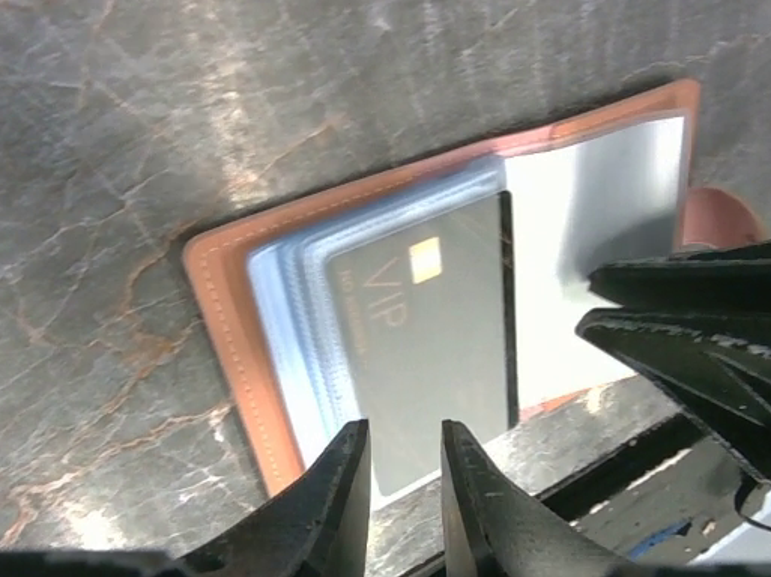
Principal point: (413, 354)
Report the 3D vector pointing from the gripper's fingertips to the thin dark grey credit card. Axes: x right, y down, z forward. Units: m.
(0.003, -0.037, 0.018)
